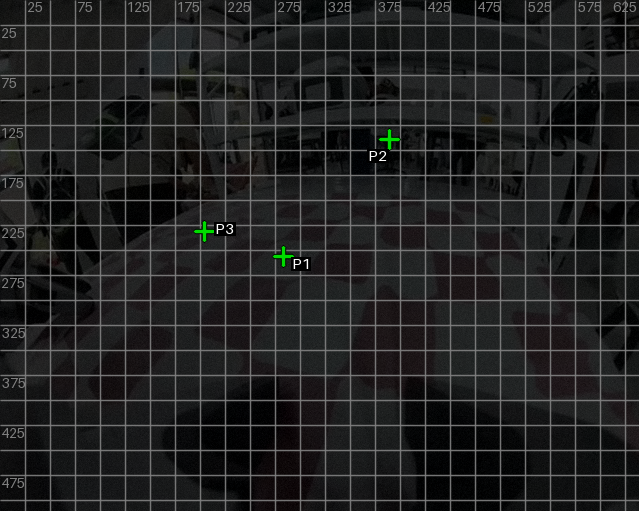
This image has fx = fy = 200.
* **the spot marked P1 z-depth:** 25.0 cm
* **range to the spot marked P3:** 37.8 cm
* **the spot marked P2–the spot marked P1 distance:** 450.9 cm
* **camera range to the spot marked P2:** 379.9 cm
